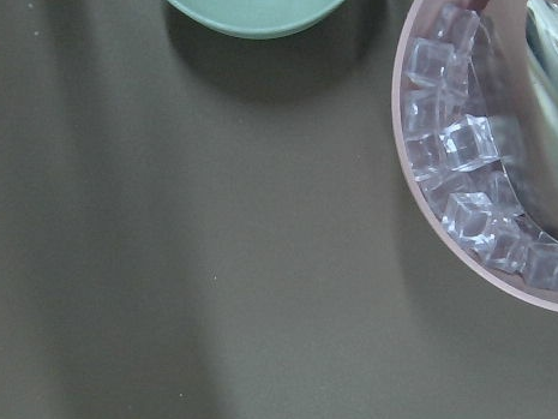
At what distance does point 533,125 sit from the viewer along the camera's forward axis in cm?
26.8

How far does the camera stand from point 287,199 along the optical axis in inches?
13.59

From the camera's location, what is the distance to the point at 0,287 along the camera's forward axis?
349 millimetres

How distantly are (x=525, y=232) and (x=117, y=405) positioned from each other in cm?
25.9

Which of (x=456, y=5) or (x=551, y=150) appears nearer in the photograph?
(x=551, y=150)

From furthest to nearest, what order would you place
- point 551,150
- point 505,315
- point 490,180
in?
1. point 505,315
2. point 490,180
3. point 551,150

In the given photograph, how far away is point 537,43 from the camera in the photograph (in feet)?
0.885

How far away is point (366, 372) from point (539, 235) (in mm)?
135

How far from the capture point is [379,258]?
34.2cm

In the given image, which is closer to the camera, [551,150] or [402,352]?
[551,150]

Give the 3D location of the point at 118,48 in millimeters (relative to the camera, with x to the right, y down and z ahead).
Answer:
(-98, -99, 352)

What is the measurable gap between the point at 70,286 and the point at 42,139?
0.299ft

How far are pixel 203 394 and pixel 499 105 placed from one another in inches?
9.47

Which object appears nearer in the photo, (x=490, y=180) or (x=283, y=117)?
(x=490, y=180)

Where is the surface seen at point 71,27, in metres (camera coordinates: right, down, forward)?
(-0.127, -0.112, 0.353)

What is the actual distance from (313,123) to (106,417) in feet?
0.728

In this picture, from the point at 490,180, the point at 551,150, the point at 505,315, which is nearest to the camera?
the point at 551,150

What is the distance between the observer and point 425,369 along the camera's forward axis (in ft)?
1.112

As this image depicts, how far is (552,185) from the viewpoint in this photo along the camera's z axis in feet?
0.851

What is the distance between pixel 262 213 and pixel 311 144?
52 millimetres

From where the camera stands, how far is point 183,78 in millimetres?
350

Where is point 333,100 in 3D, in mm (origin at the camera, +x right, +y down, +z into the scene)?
(34, -68, 346)

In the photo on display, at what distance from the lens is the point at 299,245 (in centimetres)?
34.4
